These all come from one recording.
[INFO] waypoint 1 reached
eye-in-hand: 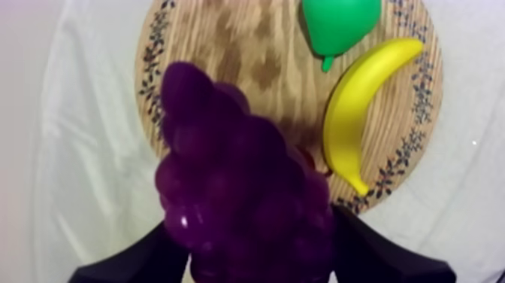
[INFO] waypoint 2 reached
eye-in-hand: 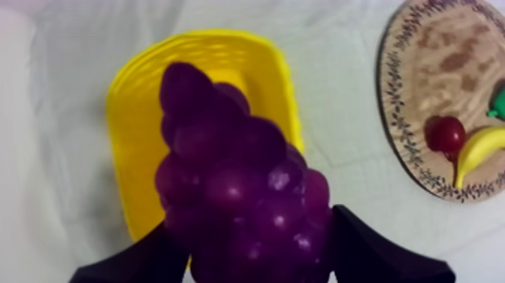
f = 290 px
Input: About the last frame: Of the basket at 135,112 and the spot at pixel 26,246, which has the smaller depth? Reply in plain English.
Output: Going with the basket at 135,112.
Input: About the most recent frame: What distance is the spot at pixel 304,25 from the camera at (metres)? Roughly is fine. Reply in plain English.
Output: Around 0.36 metres.
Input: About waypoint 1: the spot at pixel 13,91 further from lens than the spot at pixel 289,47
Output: yes
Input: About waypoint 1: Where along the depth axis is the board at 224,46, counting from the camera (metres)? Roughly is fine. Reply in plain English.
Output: That's 0.29 metres.
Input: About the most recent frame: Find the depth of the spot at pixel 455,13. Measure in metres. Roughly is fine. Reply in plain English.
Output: 0.33 metres or so.
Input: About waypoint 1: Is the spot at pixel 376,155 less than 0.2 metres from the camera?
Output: no
